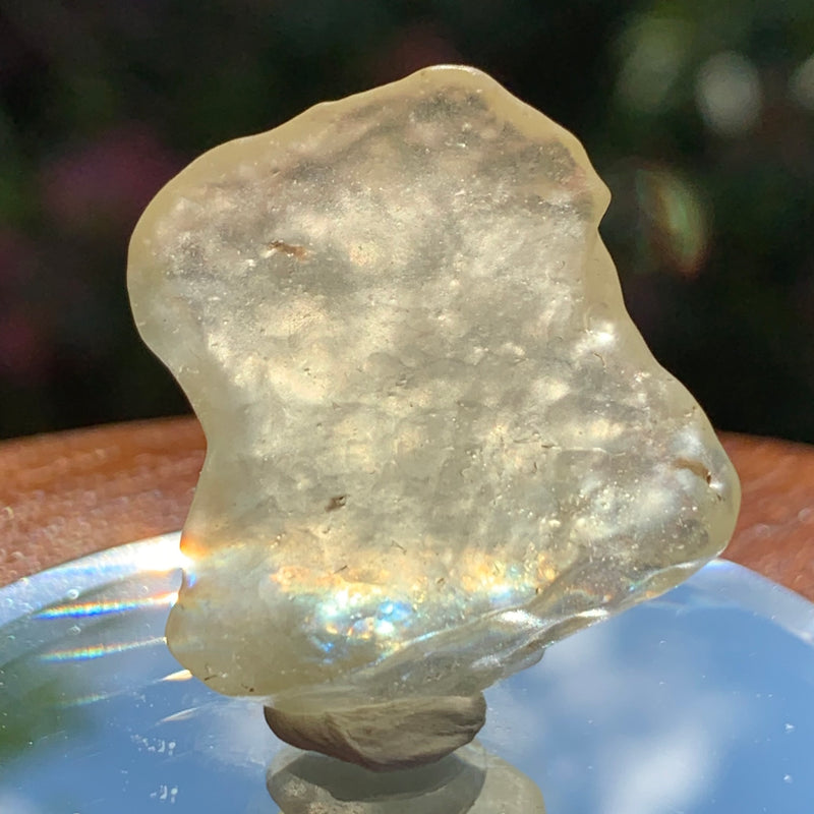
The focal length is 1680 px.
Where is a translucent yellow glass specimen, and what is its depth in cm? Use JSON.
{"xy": [413, 412], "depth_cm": 7.5}
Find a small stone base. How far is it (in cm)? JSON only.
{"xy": [384, 730], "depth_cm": 7.8}
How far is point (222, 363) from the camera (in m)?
0.08
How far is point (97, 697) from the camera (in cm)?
9.6
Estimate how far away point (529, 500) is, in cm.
7.4
